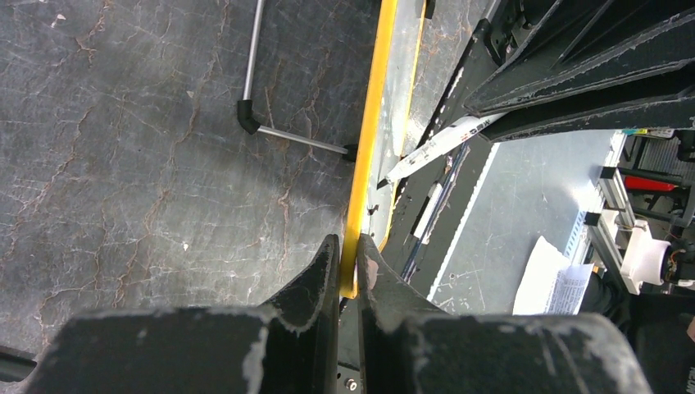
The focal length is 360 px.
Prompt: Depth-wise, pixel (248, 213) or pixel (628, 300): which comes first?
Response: Pixel (248, 213) is closer to the camera.

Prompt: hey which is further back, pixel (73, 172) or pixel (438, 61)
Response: Pixel (438, 61) is the more distant one.

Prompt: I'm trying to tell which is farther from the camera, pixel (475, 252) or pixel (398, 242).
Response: Looks like pixel (475, 252).

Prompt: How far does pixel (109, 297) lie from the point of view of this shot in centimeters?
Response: Its depth is about 22.7 cm.

